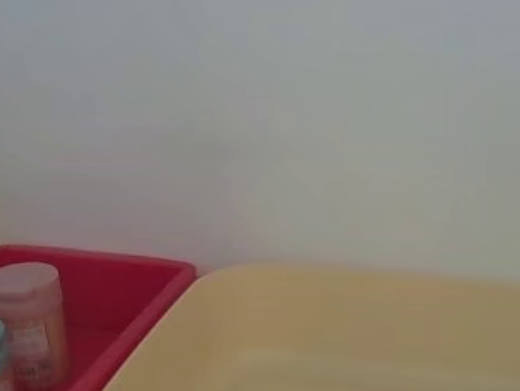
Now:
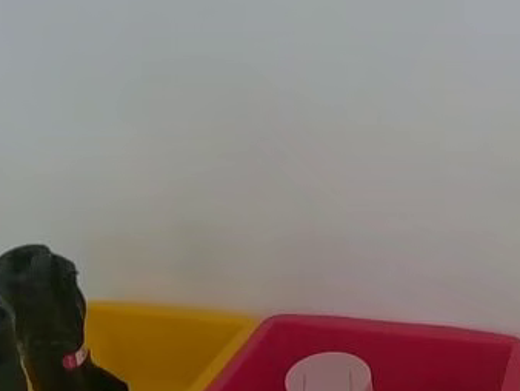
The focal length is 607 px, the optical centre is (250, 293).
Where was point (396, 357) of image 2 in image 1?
[96, 279]
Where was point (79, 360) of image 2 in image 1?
out of view
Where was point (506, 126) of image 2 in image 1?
[172, 90]
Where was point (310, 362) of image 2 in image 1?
[9, 268]
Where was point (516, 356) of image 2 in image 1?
[180, 274]
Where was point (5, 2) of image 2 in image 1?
out of view
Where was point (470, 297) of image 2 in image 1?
[155, 231]
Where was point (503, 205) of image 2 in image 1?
[174, 154]
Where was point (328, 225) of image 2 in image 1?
[46, 165]
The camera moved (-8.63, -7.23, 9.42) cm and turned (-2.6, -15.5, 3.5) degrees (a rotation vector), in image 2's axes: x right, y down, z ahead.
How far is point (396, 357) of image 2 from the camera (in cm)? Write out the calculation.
In image 1: (96, 279)
Lens distortion: small
Without the rotation = (96, 279) rotated by (2.6, 15.5, -3.5) degrees = (262, 256)
Disparity in x = 262 - 396 = -134 px
Pixels from centre = 262 - 250 = 12 px
Depth = (focal length · move right - pixels from centre · move ahead) / disparity = (607 · (-8.63) - 12 · 9.42) / (-134) = (-5238.41 - 113.04) / (-134) = -5351.45 / (-134) = 39.9 cm
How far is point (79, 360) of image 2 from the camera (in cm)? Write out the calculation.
In image 1: out of view, so can't triangulate
Depth by eye ≈ 39.8 cm
